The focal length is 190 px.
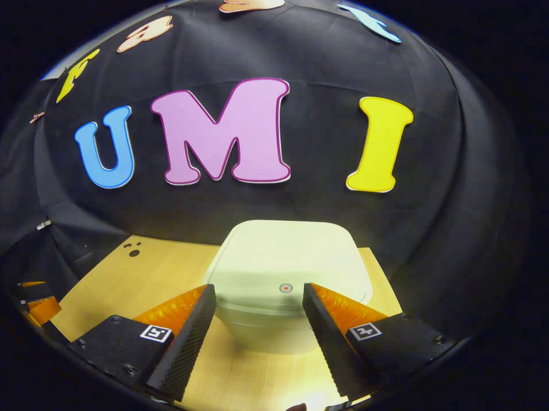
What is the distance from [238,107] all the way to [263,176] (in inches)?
8.31

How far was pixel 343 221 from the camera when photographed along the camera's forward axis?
1.808ft

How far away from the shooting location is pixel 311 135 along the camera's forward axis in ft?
1.310

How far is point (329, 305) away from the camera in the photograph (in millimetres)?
105

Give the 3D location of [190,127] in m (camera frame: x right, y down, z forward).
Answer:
(-0.204, -0.228, 0.387)

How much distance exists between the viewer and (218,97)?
347 millimetres

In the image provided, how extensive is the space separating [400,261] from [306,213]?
1.761 feet

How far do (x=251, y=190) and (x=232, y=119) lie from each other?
22.2 cm

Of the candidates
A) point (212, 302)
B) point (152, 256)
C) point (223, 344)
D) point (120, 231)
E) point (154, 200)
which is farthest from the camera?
point (120, 231)

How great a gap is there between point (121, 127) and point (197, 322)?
595 mm

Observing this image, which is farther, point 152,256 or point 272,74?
point 152,256

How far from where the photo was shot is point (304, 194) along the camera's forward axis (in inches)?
19.61

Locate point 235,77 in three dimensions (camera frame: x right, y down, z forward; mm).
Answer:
(-79, -339, 319)

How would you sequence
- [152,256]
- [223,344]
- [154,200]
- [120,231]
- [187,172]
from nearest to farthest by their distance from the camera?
1. [223,344]
2. [187,172]
3. [154,200]
4. [152,256]
5. [120,231]

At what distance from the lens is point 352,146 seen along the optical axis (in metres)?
0.406

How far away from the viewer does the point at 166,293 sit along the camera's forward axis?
0.435 m

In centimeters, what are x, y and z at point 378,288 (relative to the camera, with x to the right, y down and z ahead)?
(34.0, 29.1, 45.6)

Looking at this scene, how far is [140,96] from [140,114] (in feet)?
0.216

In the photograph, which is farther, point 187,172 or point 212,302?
point 187,172

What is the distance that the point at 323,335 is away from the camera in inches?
3.13

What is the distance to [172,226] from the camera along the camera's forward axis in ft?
2.017

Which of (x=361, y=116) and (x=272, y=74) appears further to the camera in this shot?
(x=361, y=116)

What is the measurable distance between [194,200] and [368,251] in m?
0.663
